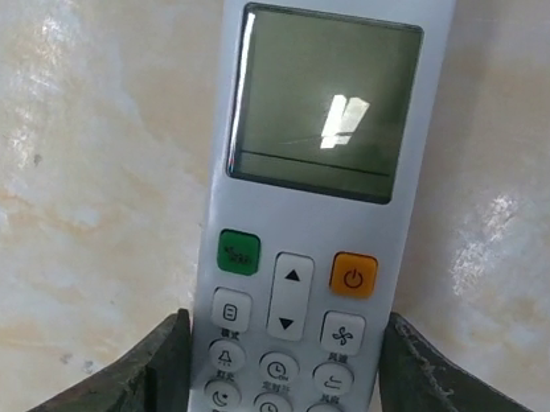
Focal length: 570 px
Question: Which is closer to where the photo was taken from, pixel (163, 287) or the face-up remote control at (314, 124)?
[1] pixel (163, 287) [2] the face-up remote control at (314, 124)
Answer: 2

Question: Looking at this photo, what's the depth of pixel (481, 50)?
Answer: 5 inches.

Question: Between pixel (263, 320) and pixel (49, 240), which is nearer the lens?
[1] pixel (263, 320) [2] pixel (49, 240)
Answer: 1

